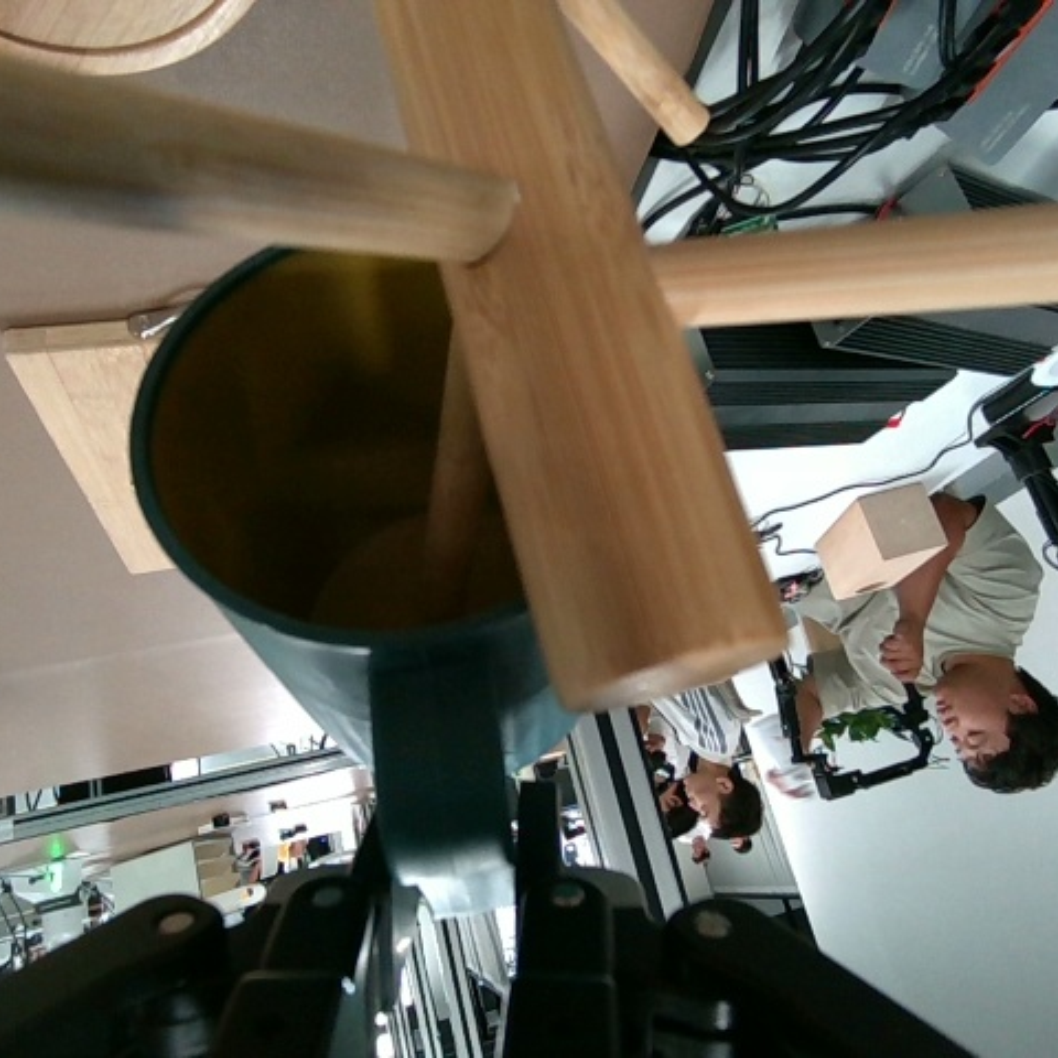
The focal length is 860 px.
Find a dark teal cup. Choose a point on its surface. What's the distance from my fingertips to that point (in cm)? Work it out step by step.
Where the fingertips would meet: pixel (467, 861), depth ≈ 16.4 cm
Dark teal cup: pixel (285, 424), depth ≈ 16.1 cm
Forward = object depth - fingertip depth = 16.1 - 16.4 = -0.3 cm
Right of the fingertips ≈ -3.4 cm
Down from the fingertips ≈ -8.4 cm
Straight-line distance = sqrt(forward^2 + right^2 + down^2) = sqrt((-0.3)^2 + (-3.4)^2 + (-8.4)^2) = 9.1 cm
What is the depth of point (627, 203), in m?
0.09
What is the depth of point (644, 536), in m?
0.08
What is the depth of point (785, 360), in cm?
59.8
